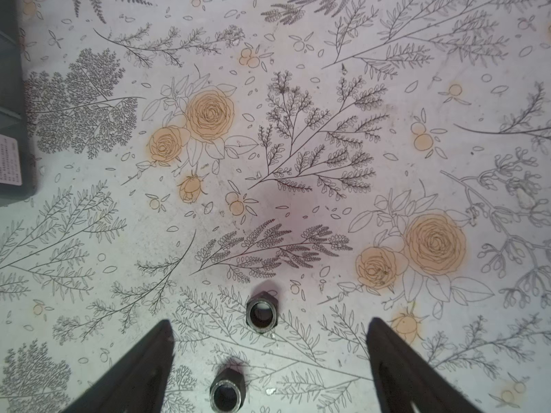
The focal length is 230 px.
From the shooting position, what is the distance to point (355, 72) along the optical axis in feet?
0.563

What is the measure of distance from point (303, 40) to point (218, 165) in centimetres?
11.2

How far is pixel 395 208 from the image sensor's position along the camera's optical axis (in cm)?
16.1

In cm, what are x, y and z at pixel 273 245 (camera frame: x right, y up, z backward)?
(-0.1, -2.6, -16.6)

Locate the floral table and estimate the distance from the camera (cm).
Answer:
(301, 107), 17.3 cm

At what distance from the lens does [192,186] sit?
0.572ft

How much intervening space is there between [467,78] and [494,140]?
0.045 metres

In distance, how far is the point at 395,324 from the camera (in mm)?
155

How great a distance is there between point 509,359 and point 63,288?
0.309 metres

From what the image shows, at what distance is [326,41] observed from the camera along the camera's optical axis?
0.575 ft

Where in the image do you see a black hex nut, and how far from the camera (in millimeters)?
(262, 317), 161 millimeters

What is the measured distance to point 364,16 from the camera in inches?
6.88

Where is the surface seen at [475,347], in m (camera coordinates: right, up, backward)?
(0.125, -0.083, -0.151)

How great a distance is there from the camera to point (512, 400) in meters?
0.147

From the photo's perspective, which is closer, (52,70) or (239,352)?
(239,352)

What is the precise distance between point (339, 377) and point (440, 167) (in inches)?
5.84

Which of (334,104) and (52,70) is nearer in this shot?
(334,104)

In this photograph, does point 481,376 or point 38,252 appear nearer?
point 481,376

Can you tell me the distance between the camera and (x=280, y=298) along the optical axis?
0.163 meters
